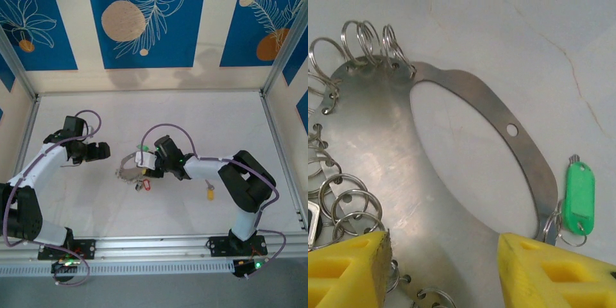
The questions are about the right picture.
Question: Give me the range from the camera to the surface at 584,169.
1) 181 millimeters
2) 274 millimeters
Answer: 1

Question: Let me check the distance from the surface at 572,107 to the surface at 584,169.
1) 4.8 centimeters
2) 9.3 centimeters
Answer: 1

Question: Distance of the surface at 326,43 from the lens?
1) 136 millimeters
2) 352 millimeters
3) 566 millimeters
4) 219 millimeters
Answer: 1

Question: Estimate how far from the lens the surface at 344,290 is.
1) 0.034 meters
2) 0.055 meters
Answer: 2

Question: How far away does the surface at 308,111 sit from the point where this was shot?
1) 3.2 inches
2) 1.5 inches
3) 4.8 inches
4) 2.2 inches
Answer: 3

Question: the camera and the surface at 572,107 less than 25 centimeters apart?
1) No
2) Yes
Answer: 2

